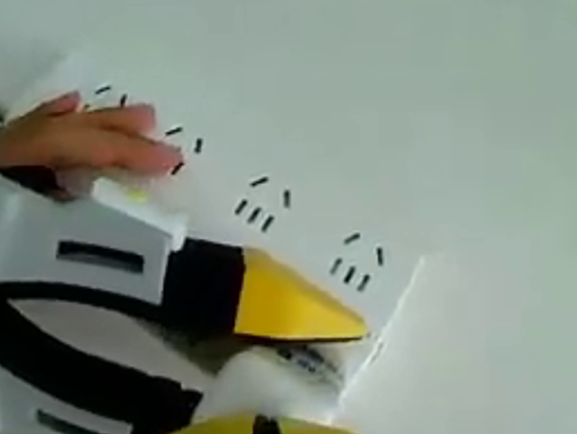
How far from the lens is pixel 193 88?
235 mm

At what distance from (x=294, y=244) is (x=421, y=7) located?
0.544 feet

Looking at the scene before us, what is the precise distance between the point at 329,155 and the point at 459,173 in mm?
66

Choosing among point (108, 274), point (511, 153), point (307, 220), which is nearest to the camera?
point (108, 274)

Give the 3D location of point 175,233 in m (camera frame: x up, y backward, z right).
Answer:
(-0.005, -0.132, -0.032)

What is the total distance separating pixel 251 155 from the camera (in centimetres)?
20.5

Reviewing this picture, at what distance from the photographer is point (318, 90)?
9.29 inches

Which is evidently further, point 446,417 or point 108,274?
point 446,417

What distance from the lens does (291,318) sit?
14.0 centimetres

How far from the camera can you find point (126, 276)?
0.426ft

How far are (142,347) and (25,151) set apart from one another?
10.2 centimetres

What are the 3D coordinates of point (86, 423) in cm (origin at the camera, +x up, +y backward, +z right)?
(-7.1, -14.0, -6.9)

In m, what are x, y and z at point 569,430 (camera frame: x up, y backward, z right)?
(-0.110, -0.195, 0.146)

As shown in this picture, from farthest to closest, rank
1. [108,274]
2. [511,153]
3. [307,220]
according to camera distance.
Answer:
[511,153], [307,220], [108,274]

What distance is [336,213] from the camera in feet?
0.62

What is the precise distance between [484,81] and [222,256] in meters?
0.19

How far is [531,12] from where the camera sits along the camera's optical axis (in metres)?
0.25

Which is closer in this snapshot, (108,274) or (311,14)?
(108,274)

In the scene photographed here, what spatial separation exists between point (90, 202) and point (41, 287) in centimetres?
3.1

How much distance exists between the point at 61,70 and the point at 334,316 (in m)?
0.19

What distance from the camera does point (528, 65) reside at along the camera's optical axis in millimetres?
243

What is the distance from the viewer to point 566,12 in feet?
0.83

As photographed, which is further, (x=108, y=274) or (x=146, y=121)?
(x=146, y=121)
